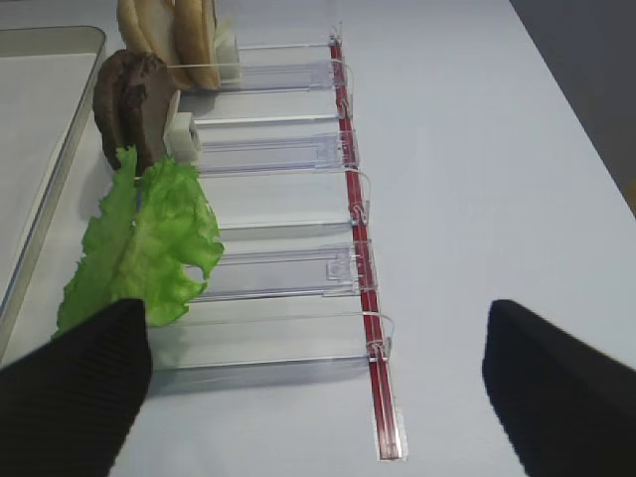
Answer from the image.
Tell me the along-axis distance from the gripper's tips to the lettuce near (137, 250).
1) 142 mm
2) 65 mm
1)
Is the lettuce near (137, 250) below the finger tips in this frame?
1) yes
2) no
2)
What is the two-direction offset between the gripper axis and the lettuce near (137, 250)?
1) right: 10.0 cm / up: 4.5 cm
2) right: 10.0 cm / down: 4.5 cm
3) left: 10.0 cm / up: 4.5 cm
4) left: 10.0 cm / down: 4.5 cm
4)
